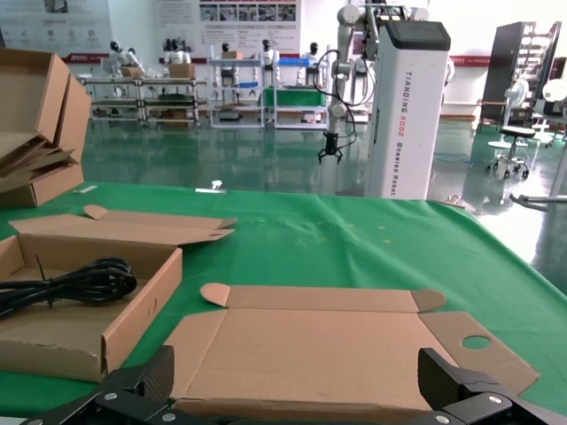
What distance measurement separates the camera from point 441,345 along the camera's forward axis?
13.40 inches

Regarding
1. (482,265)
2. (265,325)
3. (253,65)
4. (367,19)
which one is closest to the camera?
(265,325)

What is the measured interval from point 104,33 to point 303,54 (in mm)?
3400

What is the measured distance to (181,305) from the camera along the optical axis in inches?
17.42

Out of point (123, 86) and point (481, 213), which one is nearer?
point (481, 213)

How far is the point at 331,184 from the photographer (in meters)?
3.425

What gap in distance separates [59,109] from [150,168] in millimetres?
3178

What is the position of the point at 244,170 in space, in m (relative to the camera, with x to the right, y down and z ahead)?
(-0.437, -0.473, 3.784)

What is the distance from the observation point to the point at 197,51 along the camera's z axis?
5.919 meters

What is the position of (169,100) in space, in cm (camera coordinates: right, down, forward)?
(-191.9, -188.6, 574.2)

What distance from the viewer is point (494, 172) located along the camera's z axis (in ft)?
11.967

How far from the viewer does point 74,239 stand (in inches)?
19.41

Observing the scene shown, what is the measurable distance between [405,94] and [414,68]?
0.114 m

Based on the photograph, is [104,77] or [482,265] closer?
[482,265]

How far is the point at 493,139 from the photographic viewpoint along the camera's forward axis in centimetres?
493.6

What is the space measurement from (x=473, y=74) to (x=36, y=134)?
6178 mm

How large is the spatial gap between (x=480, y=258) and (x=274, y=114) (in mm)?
5224

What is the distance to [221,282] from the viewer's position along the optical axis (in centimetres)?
49.1

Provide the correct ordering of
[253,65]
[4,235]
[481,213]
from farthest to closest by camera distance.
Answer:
[253,65]
[481,213]
[4,235]

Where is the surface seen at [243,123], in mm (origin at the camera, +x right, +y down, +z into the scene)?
(-697, -1502, 5764)

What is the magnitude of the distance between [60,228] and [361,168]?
3547mm

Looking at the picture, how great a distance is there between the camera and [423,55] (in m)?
1.517
